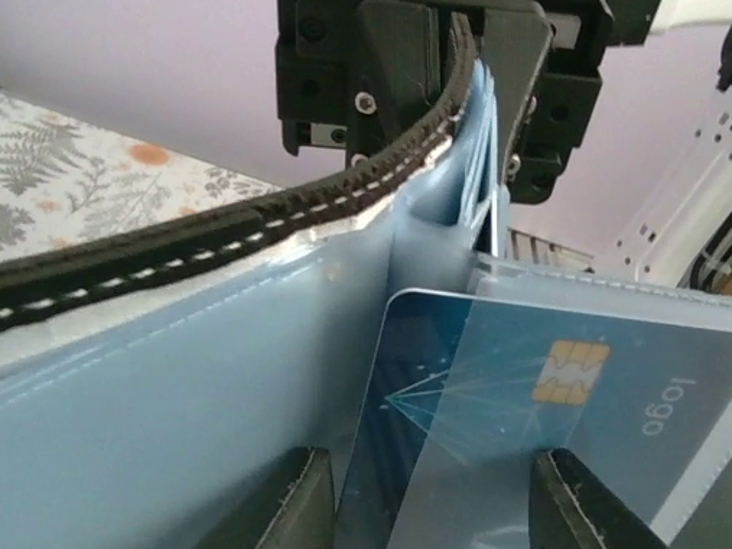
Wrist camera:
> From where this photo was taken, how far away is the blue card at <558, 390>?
8.9 cm.
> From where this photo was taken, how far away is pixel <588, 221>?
86.4 cm.
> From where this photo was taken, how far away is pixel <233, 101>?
82.0 cm.
